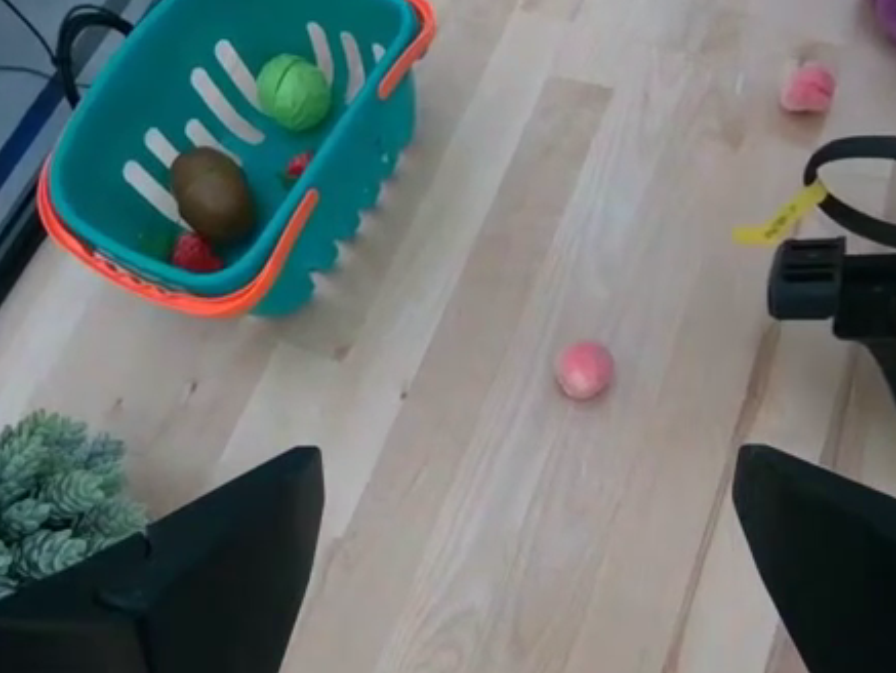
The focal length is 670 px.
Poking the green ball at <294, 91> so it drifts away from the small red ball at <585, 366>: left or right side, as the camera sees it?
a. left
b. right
b
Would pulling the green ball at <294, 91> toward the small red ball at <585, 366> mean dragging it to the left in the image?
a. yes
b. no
b
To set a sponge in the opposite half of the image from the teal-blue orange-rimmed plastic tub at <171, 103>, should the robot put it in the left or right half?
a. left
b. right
b
